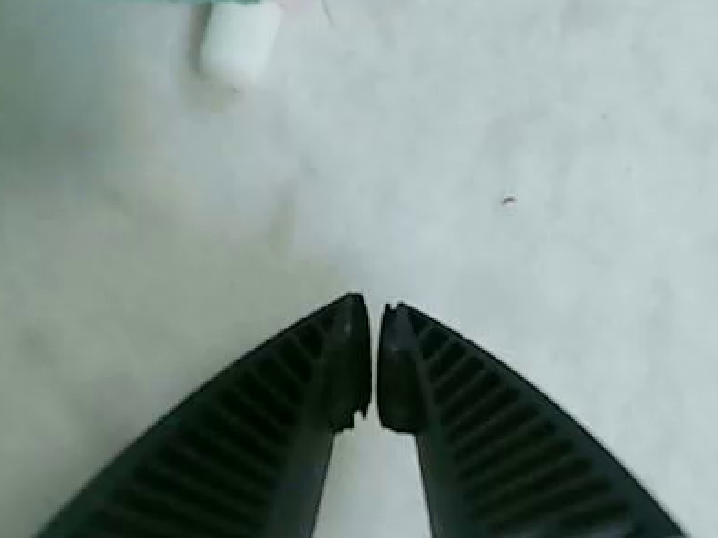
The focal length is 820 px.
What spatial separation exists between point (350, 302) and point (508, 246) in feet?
0.164

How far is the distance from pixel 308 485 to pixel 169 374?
2.41 inches

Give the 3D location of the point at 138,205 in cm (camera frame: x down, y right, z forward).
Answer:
(-1.3, -4.4, 16.9)

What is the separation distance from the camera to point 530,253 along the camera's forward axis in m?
0.174

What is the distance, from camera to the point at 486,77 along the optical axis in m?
0.176

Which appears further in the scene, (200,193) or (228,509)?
(200,193)

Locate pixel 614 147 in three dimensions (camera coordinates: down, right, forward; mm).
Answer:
(-27, 56, 177)

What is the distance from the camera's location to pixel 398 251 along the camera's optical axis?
0.172m

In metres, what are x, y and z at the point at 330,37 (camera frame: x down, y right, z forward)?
(-0.049, -0.006, 0.175)

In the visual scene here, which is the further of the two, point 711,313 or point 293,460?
point 711,313

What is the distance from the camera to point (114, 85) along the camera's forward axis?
0.169m

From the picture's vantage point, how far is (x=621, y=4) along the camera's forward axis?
17.8cm

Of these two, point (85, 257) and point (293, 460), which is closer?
point (293, 460)

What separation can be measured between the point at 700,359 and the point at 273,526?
0.379ft

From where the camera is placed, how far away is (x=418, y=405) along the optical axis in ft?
0.388

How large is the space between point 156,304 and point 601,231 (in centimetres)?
9.4

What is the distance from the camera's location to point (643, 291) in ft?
0.575

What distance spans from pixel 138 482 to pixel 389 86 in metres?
0.104

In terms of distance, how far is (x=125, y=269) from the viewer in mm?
168

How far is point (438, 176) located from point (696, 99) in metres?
0.062

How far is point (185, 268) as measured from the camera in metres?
0.169
